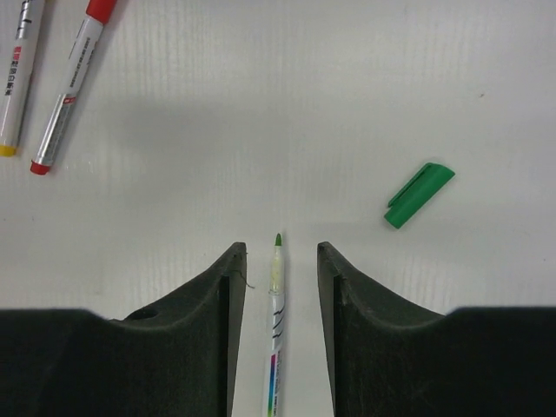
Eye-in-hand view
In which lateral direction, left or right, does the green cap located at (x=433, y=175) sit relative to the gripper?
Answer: right
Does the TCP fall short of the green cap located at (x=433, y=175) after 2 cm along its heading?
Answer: yes
